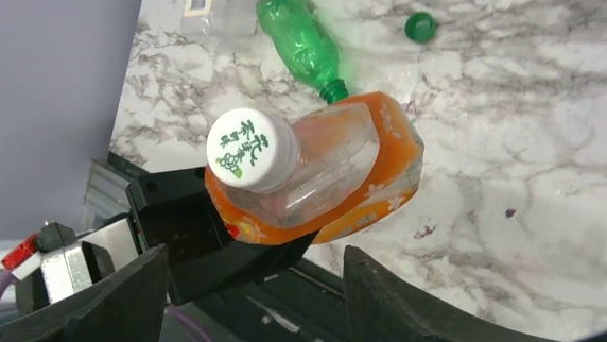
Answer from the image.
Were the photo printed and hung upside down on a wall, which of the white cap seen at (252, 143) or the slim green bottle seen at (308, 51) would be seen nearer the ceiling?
the white cap

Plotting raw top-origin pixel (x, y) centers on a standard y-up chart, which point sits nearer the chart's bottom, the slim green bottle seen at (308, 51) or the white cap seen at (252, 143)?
the slim green bottle

